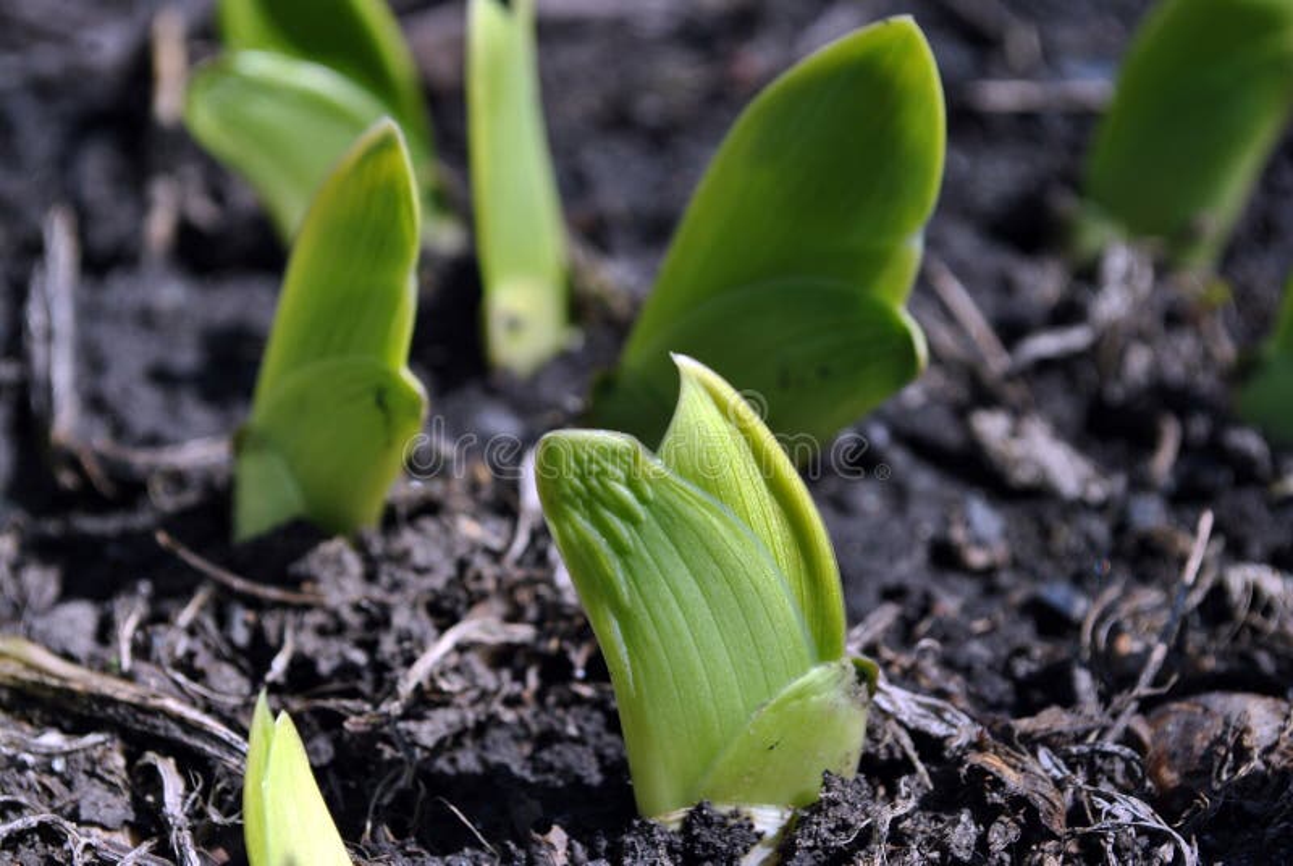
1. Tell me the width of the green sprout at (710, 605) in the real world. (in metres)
That'd be about 0.028 meters.
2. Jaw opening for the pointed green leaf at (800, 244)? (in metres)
Something like 0.034 meters.
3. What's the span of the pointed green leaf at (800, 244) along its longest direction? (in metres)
Estimated 0.063 meters.
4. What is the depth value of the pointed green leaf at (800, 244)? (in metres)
Around 0.259 meters.
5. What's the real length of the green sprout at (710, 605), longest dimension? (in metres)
close to 0.054 meters
